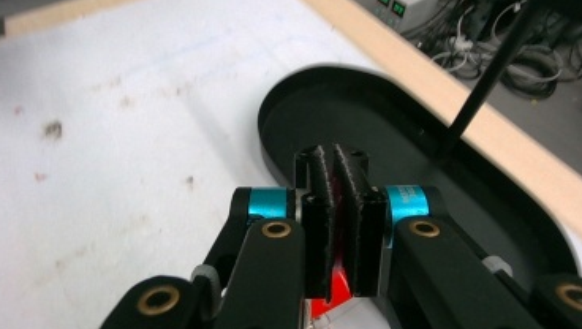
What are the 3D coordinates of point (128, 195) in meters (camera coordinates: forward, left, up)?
(0.306, 0.144, -0.027)

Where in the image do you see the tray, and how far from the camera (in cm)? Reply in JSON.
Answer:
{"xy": [304, 106], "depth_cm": 36.4}

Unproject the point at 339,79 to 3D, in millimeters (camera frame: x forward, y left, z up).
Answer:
(367, -52, 91)

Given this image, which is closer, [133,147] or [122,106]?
[133,147]

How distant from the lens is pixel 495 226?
0.957 ft

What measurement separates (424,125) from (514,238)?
0.124 m

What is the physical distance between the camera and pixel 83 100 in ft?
1.208

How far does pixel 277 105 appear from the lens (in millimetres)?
362

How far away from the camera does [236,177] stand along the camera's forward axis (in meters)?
0.317

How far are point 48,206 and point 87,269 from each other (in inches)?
2.98

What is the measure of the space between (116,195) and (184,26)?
249 mm

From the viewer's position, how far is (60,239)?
28.2 centimetres

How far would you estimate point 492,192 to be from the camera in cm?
30.3

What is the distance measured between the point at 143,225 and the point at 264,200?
0.787 feet

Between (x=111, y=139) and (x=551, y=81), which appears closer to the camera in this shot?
(x=111, y=139)

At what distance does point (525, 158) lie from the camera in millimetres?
355

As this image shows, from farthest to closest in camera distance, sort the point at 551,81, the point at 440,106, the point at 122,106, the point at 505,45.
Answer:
the point at 551,81 → the point at 440,106 → the point at 122,106 → the point at 505,45

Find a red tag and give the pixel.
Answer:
(339,283)

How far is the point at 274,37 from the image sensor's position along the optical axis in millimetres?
430
